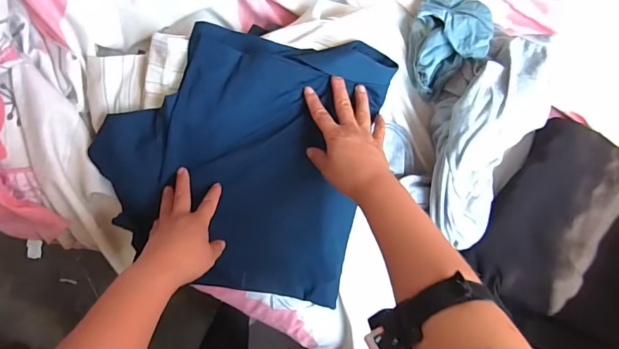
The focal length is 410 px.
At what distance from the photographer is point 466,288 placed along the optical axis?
311mm

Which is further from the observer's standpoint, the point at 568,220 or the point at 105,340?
the point at 568,220

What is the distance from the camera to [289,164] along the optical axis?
535mm

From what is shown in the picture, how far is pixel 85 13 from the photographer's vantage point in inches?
20.03

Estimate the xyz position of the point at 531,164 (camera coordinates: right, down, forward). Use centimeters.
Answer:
(33.2, -1.5, 60.3)

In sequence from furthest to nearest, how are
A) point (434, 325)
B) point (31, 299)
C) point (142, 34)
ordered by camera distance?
point (31, 299), point (142, 34), point (434, 325)

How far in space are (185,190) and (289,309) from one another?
0.260 metres

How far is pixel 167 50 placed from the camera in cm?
50.4

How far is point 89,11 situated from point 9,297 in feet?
3.167

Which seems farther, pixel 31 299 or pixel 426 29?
pixel 31 299

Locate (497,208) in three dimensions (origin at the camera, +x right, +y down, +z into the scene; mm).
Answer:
(292, 53, 625)

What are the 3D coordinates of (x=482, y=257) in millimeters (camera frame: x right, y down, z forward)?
(269, 130, 627)

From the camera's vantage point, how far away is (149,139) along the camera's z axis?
1.681 ft

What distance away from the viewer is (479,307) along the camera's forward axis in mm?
310

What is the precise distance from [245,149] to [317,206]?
122 mm

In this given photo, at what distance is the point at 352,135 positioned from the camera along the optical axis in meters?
0.469

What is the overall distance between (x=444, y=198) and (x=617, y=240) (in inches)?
12.63

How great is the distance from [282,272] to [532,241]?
377mm

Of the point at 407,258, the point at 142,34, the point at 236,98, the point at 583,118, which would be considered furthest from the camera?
the point at 583,118

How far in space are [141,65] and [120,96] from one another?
48mm

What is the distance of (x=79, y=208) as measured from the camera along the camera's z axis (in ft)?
1.843

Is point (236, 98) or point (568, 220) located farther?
point (568, 220)

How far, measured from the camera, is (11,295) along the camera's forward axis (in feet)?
3.641
